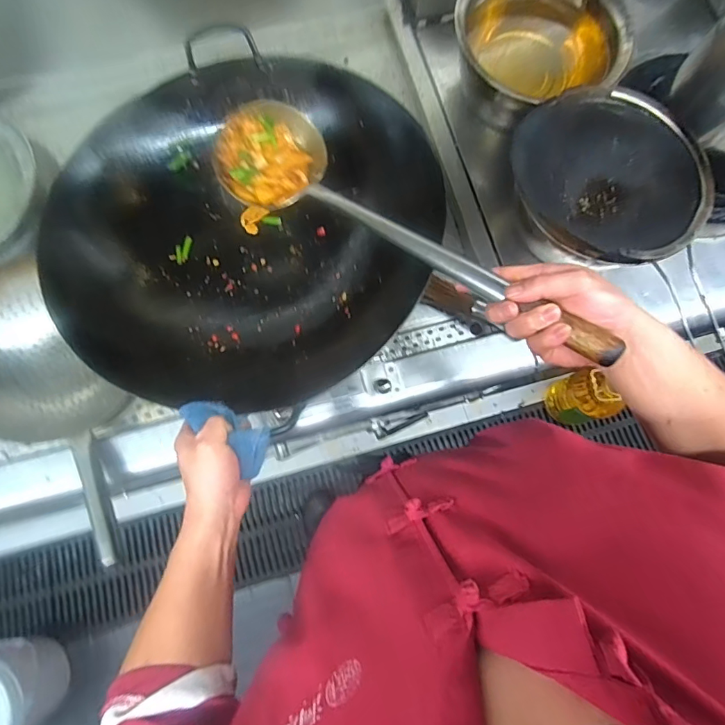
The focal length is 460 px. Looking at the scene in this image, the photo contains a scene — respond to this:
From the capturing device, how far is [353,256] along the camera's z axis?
2.359 ft

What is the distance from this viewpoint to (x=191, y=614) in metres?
0.41

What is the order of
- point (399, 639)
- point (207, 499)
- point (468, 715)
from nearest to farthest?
point (468, 715) → point (399, 639) → point (207, 499)

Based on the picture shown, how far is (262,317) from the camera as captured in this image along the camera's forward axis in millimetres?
717

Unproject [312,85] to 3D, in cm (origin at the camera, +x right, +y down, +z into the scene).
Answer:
(-7.4, -41.4, 69.1)

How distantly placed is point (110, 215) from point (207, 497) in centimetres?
50.1

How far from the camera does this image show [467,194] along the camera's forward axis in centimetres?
85.8

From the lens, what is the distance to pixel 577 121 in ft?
2.42

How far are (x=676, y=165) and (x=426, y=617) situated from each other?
792 millimetres

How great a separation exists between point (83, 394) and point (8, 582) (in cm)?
87.4

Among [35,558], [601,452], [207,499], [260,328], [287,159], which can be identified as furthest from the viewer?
[35,558]

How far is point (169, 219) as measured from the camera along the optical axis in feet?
2.50

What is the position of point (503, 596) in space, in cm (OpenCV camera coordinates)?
(7.5, 12.5, 24.6)

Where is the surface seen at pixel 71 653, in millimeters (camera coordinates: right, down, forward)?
(-836, 834, 1326)

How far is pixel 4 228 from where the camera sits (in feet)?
2.60

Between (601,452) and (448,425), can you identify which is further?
(448,425)

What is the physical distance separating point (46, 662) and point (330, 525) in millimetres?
1316

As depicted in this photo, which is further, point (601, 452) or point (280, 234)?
point (280, 234)

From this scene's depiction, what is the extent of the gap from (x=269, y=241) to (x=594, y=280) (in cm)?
53.5

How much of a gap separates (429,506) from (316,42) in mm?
1020

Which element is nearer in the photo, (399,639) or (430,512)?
(399,639)

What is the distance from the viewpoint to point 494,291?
1.383ft

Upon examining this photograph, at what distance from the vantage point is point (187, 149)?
74.5cm
